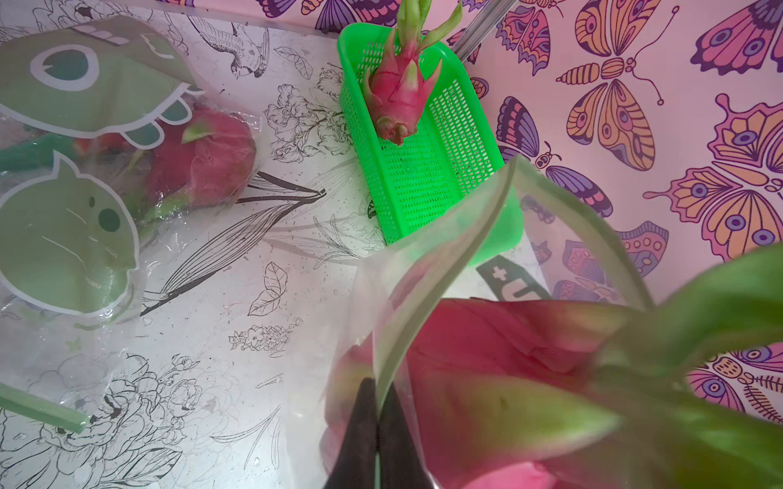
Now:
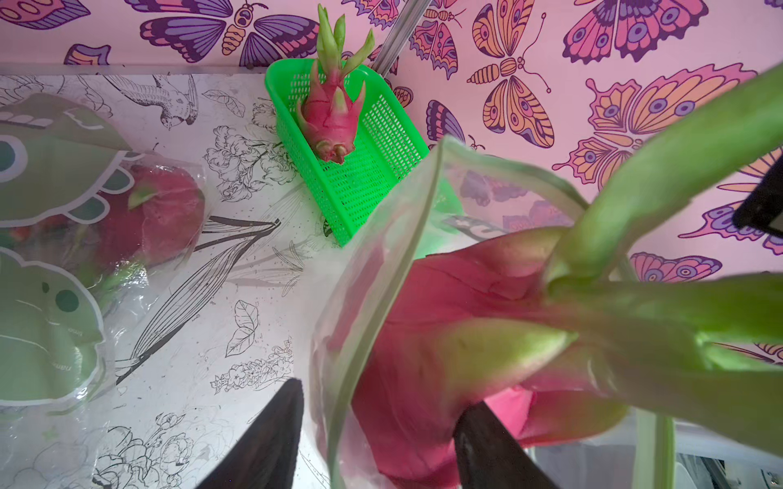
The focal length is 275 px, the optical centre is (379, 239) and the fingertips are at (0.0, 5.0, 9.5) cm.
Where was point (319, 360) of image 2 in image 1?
[339, 351]
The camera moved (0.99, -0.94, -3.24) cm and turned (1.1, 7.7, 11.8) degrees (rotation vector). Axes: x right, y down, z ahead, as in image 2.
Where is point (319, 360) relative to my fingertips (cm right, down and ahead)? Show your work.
Same point in image 1: (339, 351)
Lens distortion: small, but non-square pixels can throw off triangulation
Depth by eye ~ 10.7 cm
Right of the camera ~ -2.3 cm
Down from the camera ~ 4.4 cm
From the fingertips = (right, down, depth) - fingertips = (-2.3, 4.4, 10.7) - (0.0, 5.0, 9.5) = (-2.3, -0.6, 1.2) cm
Would closing now pinch that exact spot? maybe
